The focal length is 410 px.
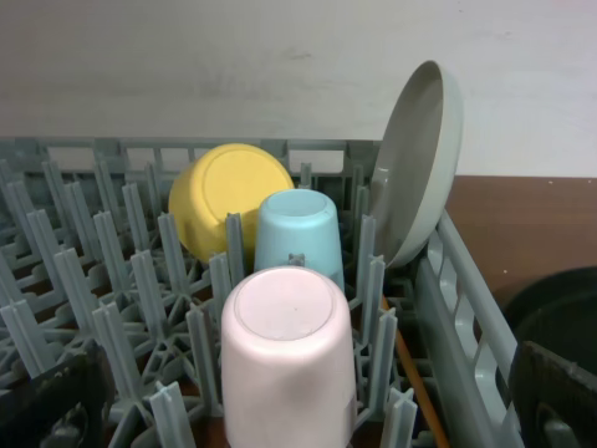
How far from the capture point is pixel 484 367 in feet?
0.687

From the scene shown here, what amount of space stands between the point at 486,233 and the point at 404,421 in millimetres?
344

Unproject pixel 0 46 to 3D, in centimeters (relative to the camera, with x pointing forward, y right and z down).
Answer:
(55.7, -40.2, -24.0)

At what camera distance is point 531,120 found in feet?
1.837

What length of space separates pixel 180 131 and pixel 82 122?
0.145 meters

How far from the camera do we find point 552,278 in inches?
13.85

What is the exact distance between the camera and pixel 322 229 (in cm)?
27.6

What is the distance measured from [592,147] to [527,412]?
2.098 ft

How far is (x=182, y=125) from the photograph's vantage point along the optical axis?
0.596 metres

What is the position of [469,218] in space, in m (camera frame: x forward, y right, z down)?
(0.495, 0.213, -0.007)

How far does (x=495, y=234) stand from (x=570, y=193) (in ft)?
0.609

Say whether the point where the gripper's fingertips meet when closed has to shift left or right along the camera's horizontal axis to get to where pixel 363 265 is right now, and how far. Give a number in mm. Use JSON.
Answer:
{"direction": "right", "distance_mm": 50}

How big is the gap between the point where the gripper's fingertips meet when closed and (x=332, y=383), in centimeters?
9.0

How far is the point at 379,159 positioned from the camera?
17.07 inches

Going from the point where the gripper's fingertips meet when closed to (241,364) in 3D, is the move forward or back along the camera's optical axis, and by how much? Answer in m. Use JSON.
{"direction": "forward", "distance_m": 0.076}

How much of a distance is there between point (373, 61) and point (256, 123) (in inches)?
7.24

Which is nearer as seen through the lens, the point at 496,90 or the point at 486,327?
the point at 486,327

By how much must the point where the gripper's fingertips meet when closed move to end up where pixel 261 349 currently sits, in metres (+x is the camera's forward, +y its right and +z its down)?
(0.071, -0.018, 0.017)

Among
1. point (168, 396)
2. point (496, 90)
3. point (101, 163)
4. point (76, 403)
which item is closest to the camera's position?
point (76, 403)

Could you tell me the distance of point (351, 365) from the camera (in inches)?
7.43

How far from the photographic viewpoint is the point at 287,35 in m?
0.525

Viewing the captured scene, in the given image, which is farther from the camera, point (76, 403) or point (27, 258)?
point (27, 258)

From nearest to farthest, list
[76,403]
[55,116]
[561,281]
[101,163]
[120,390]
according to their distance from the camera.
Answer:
[76,403] → [120,390] → [561,281] → [101,163] → [55,116]

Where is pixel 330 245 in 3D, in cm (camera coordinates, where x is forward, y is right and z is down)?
(28.5, 2.3, 1.5)

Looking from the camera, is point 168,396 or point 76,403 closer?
point 76,403

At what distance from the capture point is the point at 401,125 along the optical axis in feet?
1.306

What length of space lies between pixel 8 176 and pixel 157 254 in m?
0.192
